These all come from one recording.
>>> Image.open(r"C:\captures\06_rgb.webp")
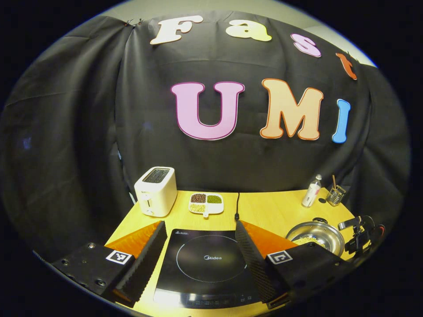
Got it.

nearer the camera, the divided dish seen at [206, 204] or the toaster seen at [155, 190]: the toaster
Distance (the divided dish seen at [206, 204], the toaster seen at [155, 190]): 9.6 in
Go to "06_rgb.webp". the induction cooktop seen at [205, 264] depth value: 11.1 in
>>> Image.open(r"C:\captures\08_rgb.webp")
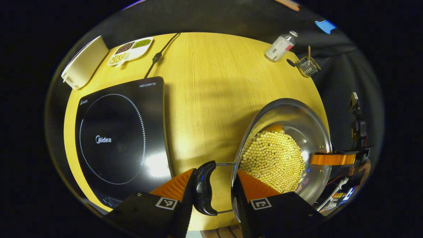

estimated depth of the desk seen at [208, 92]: 10.0 in
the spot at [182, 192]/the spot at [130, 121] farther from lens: the spot at [130, 121]
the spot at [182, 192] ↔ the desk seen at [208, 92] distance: 8.9 in
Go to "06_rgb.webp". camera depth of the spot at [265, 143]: 23.9 in
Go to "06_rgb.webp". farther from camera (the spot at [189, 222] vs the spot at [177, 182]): the spot at [177, 182]
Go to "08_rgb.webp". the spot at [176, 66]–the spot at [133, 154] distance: 9.9 in
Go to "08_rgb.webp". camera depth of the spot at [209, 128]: 9.1 in
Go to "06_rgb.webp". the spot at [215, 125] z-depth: 23.7 in
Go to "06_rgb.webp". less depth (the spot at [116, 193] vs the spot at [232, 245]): the spot at [232, 245]
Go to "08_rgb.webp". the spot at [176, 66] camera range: 10.4 in
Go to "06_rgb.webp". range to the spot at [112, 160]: 25.6 in
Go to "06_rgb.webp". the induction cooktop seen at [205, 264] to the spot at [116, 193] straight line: 27.8 in
